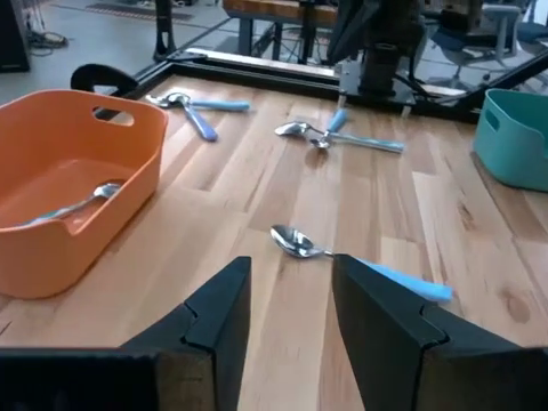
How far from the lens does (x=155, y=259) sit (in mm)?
304

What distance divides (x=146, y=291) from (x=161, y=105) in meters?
0.356

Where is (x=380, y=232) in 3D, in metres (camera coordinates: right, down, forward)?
(0.104, 0.026, 0.366)

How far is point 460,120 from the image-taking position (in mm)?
624

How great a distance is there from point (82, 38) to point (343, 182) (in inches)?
167.80

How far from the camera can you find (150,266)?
29.7 centimetres

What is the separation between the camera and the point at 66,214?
33.0 cm

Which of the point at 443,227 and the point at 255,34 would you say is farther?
the point at 255,34

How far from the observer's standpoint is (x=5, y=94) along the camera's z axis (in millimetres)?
2570

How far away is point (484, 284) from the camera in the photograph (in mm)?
322

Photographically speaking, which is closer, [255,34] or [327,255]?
[327,255]

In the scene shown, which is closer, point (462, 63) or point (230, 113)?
point (230, 113)

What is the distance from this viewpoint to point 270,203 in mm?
384

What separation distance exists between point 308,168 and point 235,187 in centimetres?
10.1

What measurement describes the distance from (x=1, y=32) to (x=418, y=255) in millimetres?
3578

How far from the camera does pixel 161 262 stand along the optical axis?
302 millimetres

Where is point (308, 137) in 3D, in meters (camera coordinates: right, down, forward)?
(0.048, -0.095, 0.521)

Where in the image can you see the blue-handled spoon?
(419, 284)
